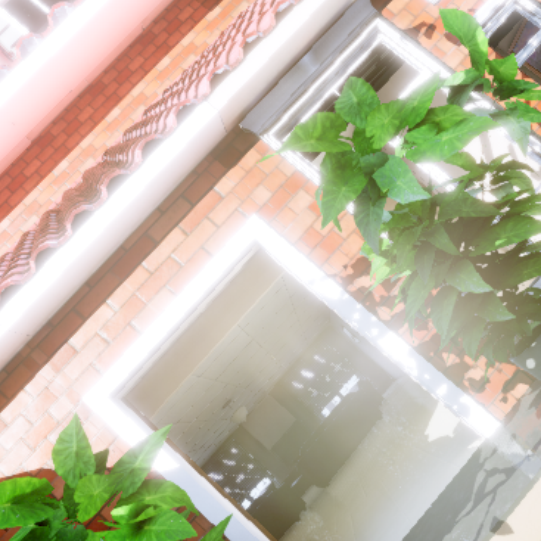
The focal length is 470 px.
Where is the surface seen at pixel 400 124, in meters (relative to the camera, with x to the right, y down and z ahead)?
(0.58, -0.62, 2.14)

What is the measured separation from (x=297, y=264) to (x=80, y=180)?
3855 mm

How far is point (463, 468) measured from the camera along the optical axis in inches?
111

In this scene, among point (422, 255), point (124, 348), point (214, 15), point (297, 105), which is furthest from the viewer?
point (214, 15)

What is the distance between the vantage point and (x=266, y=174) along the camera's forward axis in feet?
11.9

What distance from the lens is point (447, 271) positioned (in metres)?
2.22

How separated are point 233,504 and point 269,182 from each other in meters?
2.33

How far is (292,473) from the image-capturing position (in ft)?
43.9

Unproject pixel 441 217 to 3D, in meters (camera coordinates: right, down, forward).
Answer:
(0.84, -0.25, 2.30)

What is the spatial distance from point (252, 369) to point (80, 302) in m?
7.13

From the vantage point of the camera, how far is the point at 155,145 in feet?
14.1

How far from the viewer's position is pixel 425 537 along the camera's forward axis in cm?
247

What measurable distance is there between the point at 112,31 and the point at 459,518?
6475 millimetres

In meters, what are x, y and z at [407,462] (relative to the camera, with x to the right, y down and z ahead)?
(1.36, 1.90, 4.32)

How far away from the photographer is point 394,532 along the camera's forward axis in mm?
3010

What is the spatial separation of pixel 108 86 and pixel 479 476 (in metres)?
6.20

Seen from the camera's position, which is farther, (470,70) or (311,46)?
(311,46)

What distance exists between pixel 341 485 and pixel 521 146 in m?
5.84

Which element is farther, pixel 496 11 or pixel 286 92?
pixel 496 11

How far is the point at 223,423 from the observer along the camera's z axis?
12.1 meters

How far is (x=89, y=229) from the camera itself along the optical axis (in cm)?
336

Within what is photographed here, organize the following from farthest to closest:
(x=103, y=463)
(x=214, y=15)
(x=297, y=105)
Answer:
(x=214, y=15)
(x=297, y=105)
(x=103, y=463)

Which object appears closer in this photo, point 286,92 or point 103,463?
point 103,463
